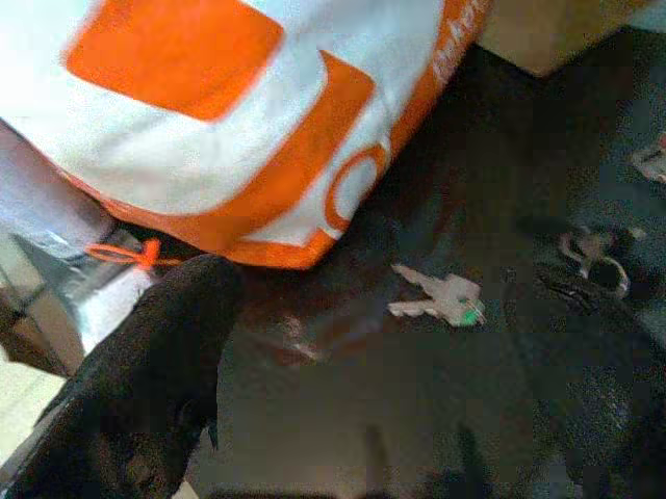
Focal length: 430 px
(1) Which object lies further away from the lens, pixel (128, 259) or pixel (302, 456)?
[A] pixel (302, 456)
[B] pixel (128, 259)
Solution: B
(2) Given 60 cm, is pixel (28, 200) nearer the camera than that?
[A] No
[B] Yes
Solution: B
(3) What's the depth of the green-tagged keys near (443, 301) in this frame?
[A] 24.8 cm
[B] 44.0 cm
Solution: A
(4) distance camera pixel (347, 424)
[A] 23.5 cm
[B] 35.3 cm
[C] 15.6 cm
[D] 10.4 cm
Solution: A
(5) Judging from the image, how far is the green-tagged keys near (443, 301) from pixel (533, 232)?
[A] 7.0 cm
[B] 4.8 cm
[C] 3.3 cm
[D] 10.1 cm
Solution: A
